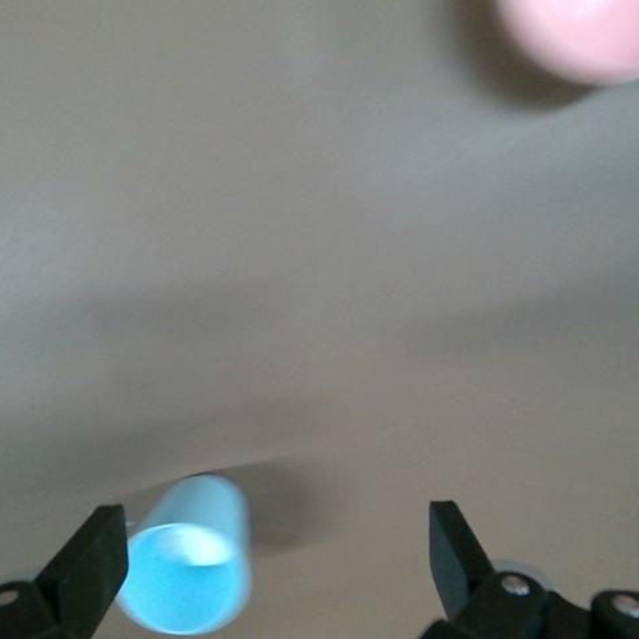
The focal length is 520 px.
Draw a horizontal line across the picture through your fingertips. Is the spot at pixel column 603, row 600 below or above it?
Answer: below
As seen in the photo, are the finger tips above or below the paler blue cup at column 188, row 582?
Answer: above
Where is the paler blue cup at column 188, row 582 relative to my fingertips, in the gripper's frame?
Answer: left: 7.1 cm, down: 13.3 cm, forward: 16.2 cm
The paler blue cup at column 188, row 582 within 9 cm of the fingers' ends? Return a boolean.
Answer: false
